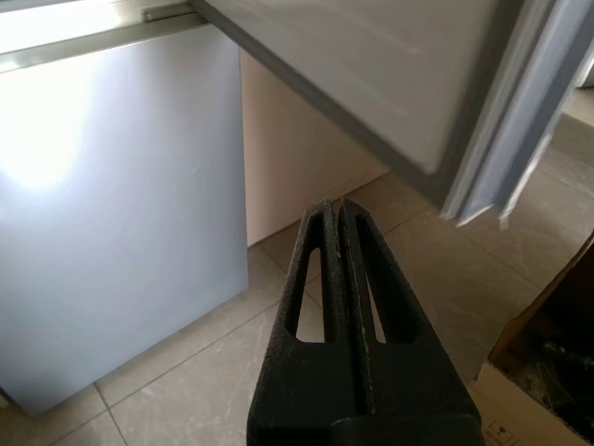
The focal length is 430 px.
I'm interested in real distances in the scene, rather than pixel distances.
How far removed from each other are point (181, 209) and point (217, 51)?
0.315 meters

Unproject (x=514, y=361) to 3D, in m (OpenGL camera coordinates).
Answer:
(0.531, -0.337, -1.042)

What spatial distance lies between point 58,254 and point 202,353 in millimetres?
464

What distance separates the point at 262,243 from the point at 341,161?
1.117 feet

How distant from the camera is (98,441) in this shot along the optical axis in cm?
93.7

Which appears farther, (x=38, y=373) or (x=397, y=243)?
(x=397, y=243)

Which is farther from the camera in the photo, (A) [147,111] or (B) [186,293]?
(B) [186,293]

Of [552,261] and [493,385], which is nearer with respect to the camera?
[493,385]

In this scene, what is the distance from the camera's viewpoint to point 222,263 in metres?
1.060

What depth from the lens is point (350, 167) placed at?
4.331ft

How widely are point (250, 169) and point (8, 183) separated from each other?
524 millimetres

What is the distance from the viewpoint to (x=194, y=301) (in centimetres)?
106.9

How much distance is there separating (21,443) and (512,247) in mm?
1391

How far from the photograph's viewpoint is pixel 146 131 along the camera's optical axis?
2.377 feet

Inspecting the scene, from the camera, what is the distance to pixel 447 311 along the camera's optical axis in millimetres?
1175

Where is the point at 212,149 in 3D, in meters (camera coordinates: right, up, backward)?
(-0.163, 0.143, -0.838)

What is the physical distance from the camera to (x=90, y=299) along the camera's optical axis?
85.1 centimetres

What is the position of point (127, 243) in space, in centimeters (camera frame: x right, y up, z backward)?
(-32.6, -4.0, -83.1)

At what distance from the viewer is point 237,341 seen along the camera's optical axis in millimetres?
1104

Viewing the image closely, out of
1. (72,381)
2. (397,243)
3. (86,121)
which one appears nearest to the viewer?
(86,121)

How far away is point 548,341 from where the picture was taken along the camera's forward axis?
1036 mm

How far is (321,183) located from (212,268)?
425 mm

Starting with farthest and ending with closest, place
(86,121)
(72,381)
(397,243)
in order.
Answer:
(397,243)
(72,381)
(86,121)
